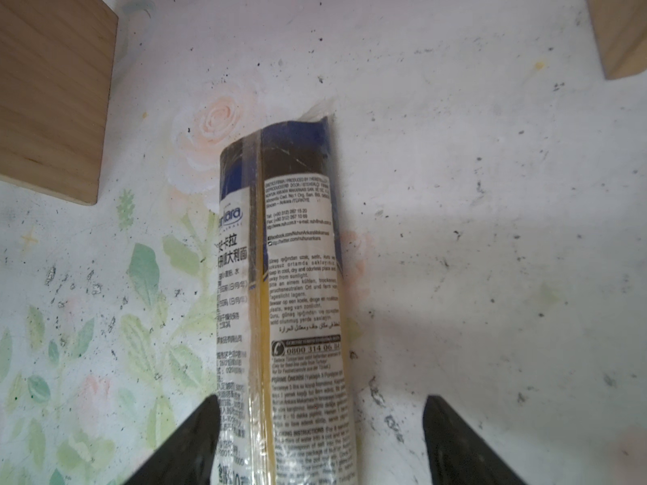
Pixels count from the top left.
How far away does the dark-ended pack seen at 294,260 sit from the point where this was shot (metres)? About 0.141 metres.
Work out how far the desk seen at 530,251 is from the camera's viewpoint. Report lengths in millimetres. About 134 millimetres.
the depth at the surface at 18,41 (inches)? About 8.6 inches.
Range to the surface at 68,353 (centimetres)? About 23.0 centimetres.
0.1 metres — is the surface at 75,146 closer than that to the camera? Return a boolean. False
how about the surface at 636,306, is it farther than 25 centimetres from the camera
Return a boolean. False
